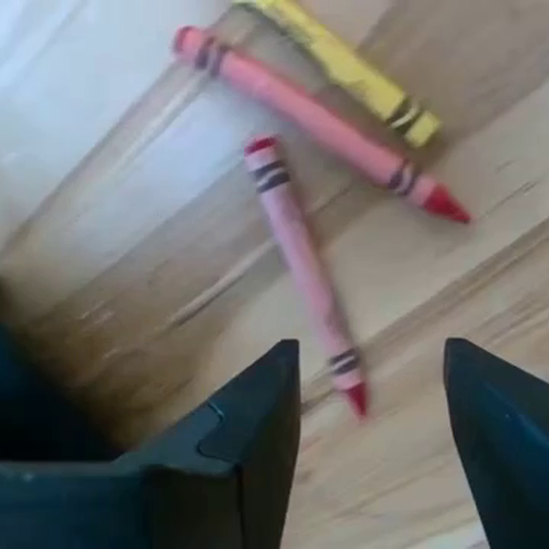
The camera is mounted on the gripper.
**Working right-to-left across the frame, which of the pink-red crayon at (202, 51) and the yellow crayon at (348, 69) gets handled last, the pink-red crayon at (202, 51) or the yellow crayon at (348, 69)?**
the pink-red crayon

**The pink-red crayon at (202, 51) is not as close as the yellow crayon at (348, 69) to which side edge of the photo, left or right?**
right

